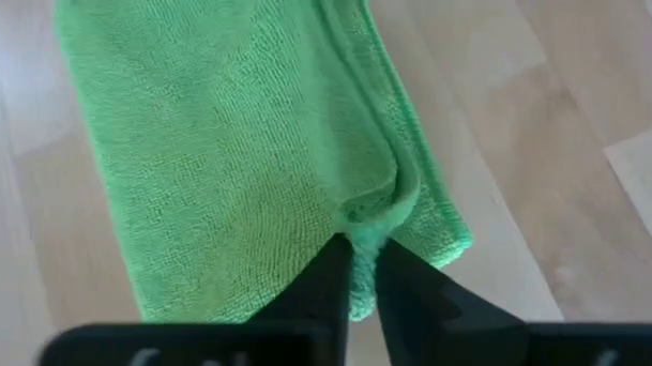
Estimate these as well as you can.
I need to line up with the towel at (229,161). How far sideways, in centimeters? Answer: left: 6.1
distance camera the towel
Use centimeters. Answer: 16.7
